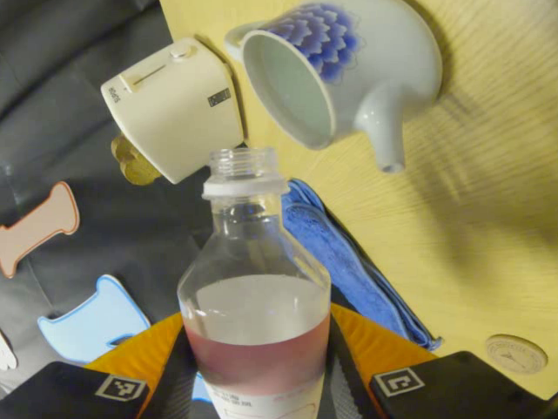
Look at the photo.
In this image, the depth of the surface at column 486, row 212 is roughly 16.7 cm.
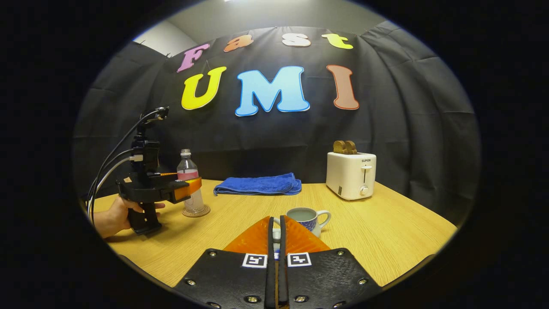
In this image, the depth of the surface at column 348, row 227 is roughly 24.3 cm.
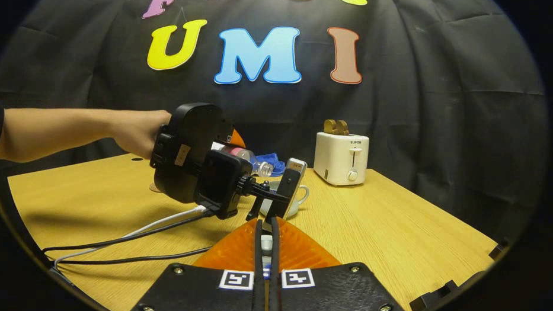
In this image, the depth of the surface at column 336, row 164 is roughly 53.0 cm.
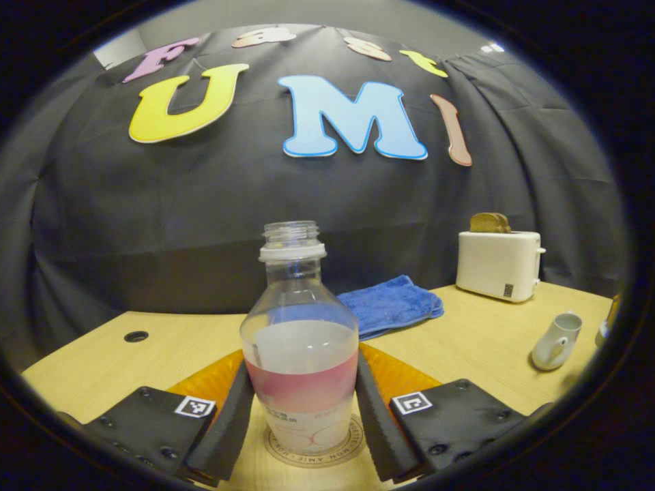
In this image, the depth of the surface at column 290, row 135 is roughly 44.7 cm.
